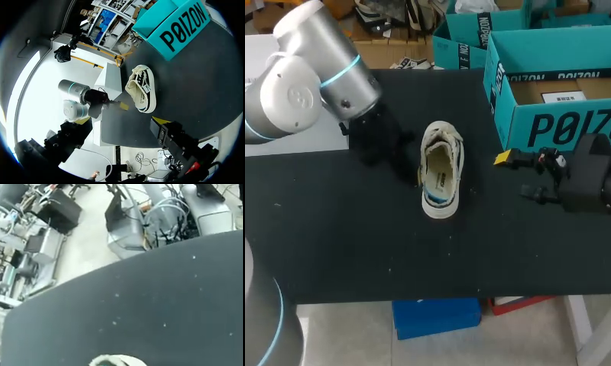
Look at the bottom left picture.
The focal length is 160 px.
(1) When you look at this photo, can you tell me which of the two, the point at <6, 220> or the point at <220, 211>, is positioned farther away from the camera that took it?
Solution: point at <6, 220>
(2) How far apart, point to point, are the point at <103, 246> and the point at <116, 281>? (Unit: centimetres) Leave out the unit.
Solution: 130
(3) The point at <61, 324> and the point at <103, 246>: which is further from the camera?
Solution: point at <103, 246>
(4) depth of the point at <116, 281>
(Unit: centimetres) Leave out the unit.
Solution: 26
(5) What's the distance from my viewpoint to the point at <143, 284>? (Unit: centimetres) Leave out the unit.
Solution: 23
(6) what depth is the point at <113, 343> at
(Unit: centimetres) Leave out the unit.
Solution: 21
